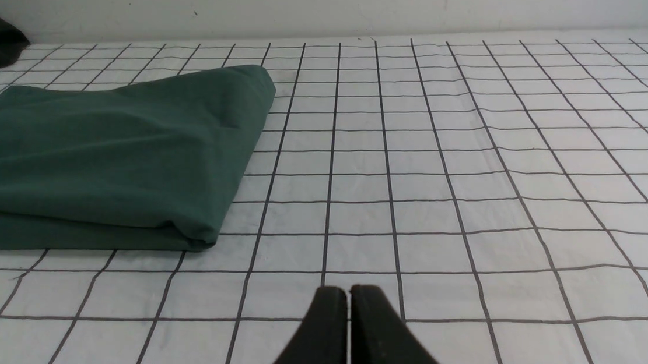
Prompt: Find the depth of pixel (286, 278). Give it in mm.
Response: I'd say 348 millimetres.

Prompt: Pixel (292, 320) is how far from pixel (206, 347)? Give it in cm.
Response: It comes to 5.1 centimetres.

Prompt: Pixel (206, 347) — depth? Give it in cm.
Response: Estimated at 30.0 centimetres.

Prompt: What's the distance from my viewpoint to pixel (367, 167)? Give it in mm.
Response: Around 469 millimetres.

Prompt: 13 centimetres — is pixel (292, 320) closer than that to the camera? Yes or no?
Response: no

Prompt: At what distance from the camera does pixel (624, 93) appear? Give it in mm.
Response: Approximately 591 millimetres.

